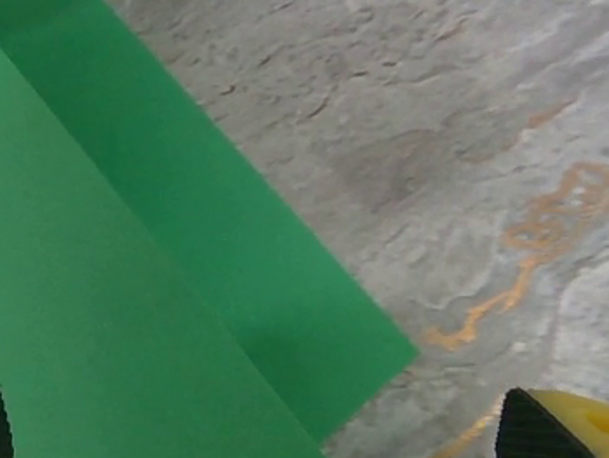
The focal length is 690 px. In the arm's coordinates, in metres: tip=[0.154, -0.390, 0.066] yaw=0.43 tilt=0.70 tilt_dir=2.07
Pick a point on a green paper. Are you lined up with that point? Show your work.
Green paper: at (298, 314)
Going straight down, the gripper lands at: (267, 401)
Gap right in the picture ~ 0.007 m
Gap up in the picture ~ 0.018 m
Picture right, in the arm's axes = (cos(yaw), sin(yaw)) = (cos(0.43), sin(0.43)) = (0.909, 0.417)
Picture up, in the arm's axes = (-sin(yaw), cos(yaw)) = (-0.417, 0.909)
Move = gap right * picture right + gap up * picture up = 0.007 * (0.909, 0.417) + 0.018 * (-0.417, 0.909) = (-0.001, 0.019) m
Goal = tip + move = (0.154, -0.390) + (-0.001, 0.019) = (0.153, -0.371) m
Length of the move = sqrt((-0.001)**2 + 0.019**2) = 0.019 m
Lined up (within 0.02 m)? 0.019 < 0.02, so yes
